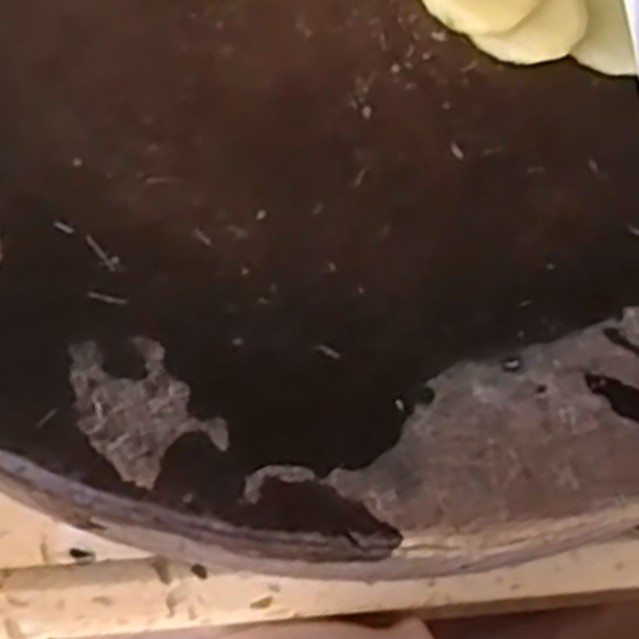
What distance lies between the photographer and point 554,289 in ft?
0.688

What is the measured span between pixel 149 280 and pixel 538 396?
3.21 inches

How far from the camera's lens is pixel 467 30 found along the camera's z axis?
229 millimetres

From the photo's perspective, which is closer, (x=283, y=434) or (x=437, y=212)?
(x=283, y=434)

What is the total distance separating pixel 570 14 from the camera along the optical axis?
0.227m

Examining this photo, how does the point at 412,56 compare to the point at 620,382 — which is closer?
the point at 620,382

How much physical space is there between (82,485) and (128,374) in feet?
0.072

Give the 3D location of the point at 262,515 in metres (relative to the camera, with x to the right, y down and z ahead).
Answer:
(-0.010, 0.036, 0.191)

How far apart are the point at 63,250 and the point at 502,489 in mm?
99

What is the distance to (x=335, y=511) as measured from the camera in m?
0.191

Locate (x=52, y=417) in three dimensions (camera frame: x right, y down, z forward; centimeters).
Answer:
(-5.0, 1.8, 19.3)

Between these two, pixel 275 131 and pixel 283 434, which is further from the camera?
pixel 275 131

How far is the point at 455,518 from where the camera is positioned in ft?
0.632

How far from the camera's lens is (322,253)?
0.686ft

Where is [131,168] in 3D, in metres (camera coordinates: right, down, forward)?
(-0.040, -0.032, 0.214)

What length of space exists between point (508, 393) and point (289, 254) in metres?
0.053

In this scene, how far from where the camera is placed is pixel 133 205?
0.210 m

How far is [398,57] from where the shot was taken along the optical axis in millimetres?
229

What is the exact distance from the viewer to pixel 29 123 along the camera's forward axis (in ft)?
0.705

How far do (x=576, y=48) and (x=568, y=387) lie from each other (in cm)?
8.2

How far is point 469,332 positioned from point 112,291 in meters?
0.072
